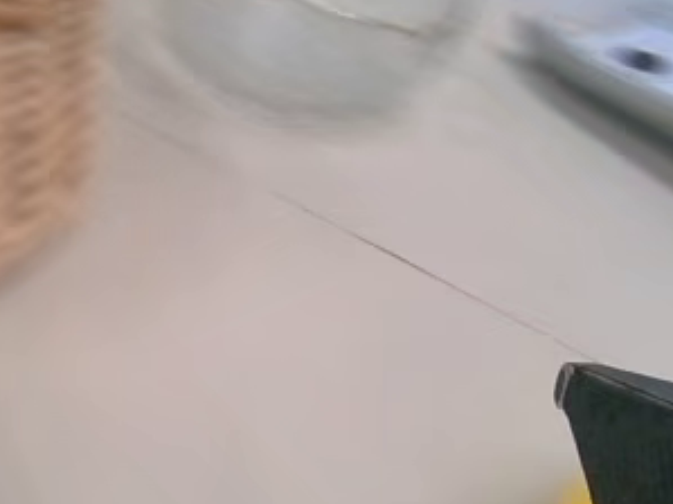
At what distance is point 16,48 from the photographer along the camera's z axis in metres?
0.22

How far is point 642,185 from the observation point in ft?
1.56

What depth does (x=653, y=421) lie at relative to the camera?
87 millimetres

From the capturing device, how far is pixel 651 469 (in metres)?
0.09

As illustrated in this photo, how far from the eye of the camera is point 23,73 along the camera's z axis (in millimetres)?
225

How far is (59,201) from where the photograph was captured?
0.885ft

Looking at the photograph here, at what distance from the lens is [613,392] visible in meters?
0.10

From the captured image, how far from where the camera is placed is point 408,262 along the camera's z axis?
366 millimetres
